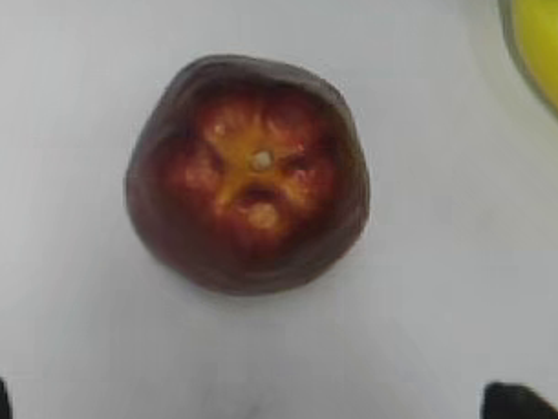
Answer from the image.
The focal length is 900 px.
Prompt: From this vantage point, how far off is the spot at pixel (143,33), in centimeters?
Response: About 30.0 cm.

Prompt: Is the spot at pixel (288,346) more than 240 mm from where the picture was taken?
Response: yep

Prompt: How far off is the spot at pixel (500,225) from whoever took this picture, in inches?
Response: Its depth is about 12.6 in.

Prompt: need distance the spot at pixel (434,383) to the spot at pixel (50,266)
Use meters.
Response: It's about 0.136 m.

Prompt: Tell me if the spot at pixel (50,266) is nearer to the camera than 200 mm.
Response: nope

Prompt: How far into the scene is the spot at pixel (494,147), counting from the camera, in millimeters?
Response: I'd estimate 321 mm.

